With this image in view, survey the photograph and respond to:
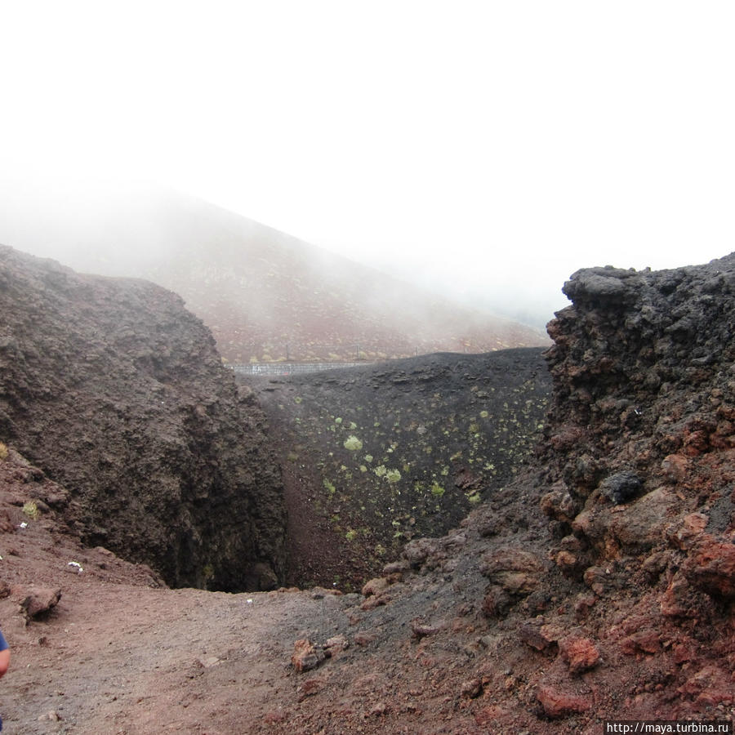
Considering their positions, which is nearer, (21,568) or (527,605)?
(527,605)

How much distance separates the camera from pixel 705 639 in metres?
3.23

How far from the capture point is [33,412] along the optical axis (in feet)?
36.7

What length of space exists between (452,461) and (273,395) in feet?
22.2

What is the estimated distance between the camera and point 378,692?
4535mm

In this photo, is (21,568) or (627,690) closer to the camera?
(627,690)

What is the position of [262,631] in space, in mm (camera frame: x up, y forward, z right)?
(-3216, 6965, -1277)

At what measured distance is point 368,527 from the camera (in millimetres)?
16391

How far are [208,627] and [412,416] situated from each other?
547 inches

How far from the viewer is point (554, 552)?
570 cm

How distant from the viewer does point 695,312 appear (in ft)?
24.5

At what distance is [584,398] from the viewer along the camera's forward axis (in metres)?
9.32

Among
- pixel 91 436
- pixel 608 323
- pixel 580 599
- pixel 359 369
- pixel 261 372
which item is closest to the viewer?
pixel 580 599

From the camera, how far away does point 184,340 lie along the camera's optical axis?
1666 centimetres

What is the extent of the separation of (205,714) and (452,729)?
221cm

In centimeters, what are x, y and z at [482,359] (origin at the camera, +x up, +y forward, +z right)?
(31, 2275, 456)

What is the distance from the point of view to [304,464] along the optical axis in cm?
1805

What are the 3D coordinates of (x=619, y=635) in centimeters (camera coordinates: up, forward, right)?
(-173, 369, 163)

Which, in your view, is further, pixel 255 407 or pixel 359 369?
pixel 359 369

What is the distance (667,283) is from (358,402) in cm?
1373

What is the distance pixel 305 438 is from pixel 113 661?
1303 centimetres

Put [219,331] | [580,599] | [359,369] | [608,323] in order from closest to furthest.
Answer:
[580,599], [608,323], [359,369], [219,331]

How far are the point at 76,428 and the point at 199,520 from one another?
3528 mm
